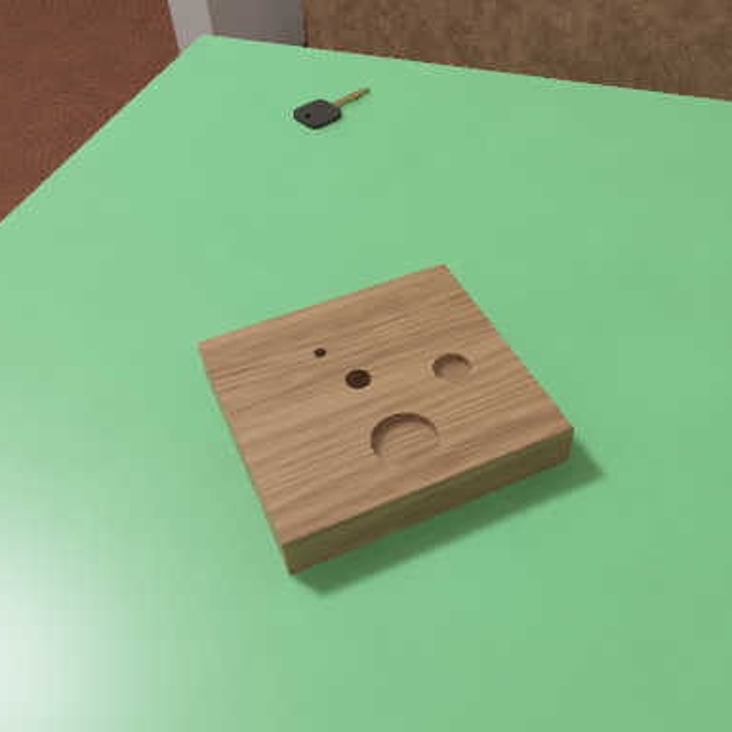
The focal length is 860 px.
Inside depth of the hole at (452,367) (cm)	0.4 centimetres
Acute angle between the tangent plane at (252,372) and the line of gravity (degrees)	90 deg
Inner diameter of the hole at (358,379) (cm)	1.1 centimetres
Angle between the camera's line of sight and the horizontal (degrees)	46 deg
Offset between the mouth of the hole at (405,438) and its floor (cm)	0.5 centimetres
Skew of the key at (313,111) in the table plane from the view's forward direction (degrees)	53 deg
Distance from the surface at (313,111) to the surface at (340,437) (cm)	28.1 centimetres
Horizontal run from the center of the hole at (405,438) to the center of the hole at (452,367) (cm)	4.3 centimetres
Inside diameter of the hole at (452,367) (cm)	1.6 centimetres
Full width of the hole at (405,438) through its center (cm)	2.7 centimetres
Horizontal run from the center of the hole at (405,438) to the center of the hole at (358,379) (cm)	3.8 centimetres
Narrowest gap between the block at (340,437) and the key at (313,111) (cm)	17.3 centimetres
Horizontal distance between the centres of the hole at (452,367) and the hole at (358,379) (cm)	3.9 centimetres
